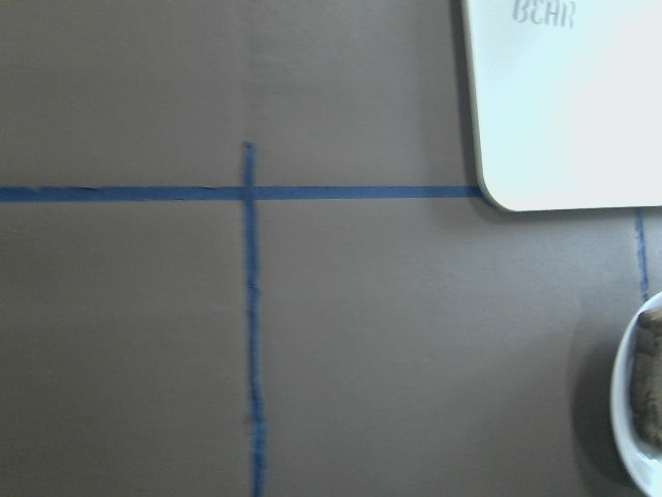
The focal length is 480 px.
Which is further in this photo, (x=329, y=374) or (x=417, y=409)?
(x=417, y=409)

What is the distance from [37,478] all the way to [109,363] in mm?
76

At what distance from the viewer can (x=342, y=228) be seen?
0.370m

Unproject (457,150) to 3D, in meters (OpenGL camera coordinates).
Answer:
(0.108, 0.086, -0.413)

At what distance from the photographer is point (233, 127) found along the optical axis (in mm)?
344

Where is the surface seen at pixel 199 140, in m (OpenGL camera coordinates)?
(-0.092, 0.077, -0.335)

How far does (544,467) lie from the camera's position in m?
0.425

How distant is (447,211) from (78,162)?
278 mm

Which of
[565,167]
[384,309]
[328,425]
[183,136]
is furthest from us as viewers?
[565,167]

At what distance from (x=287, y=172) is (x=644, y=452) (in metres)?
0.400

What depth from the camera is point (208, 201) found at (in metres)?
0.335

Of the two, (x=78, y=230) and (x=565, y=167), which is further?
(x=565, y=167)

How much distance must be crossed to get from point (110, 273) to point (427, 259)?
0.238 m

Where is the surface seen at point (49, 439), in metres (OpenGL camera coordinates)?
(-0.171, -0.114, -0.289)

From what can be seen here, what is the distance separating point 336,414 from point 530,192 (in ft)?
0.847

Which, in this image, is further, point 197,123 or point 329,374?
point 329,374

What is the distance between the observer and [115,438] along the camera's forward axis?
30.3 cm

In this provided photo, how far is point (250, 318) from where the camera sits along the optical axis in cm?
33.9

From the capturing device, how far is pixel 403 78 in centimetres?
39.9

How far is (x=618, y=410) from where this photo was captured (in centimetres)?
42.1

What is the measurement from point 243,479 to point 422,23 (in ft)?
1.262

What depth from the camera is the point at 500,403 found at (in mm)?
412

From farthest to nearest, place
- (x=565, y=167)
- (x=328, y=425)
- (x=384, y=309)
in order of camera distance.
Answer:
(x=565, y=167) > (x=384, y=309) > (x=328, y=425)
